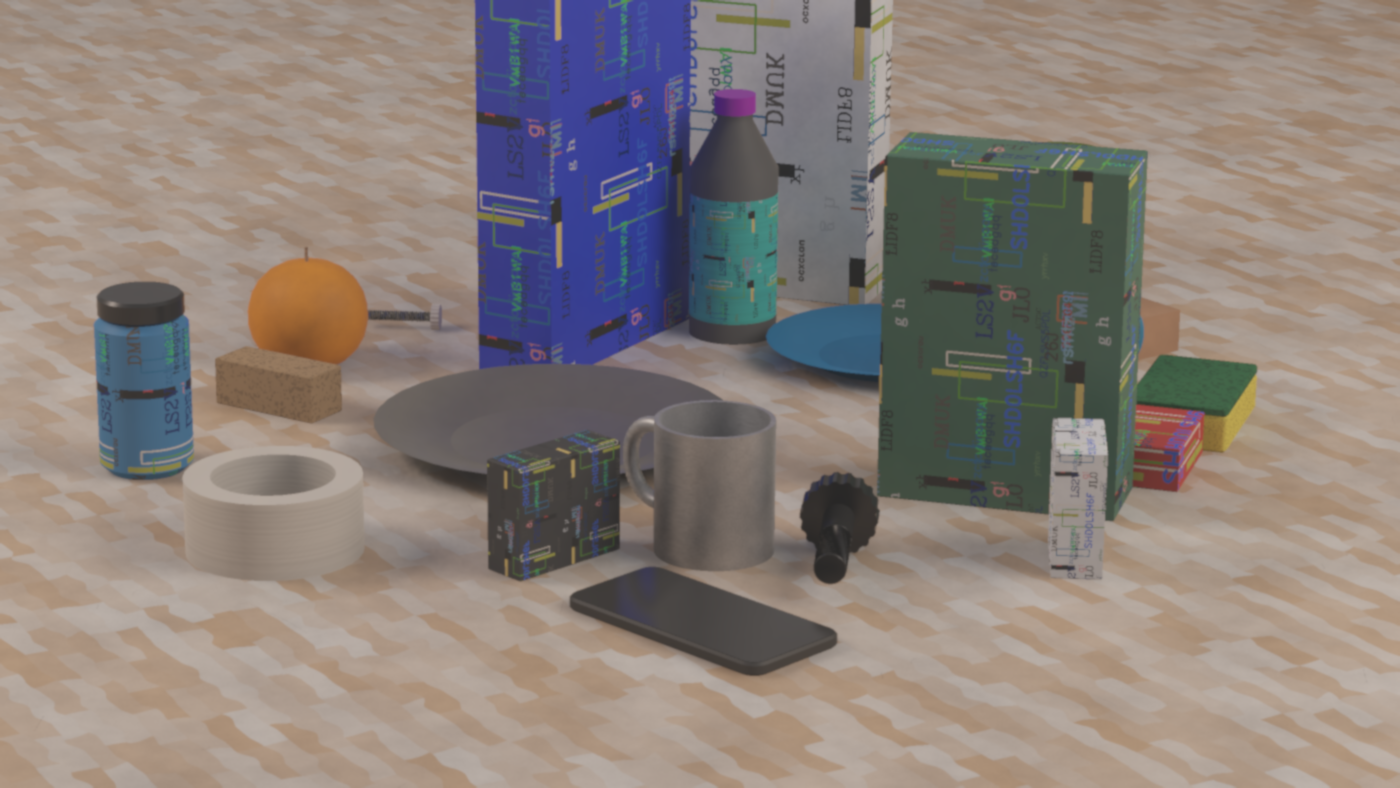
Estimate depth: the box at (1006, 315). [m]
2.27
Find the distance between the spot at (1285, 485) and the camera. [m]
2.36
distance camera the bolt at (411, 316)
[m]
2.66
The spot at (1106, 334) closer than the spot at (1378, 298)? (yes/no)
Yes.
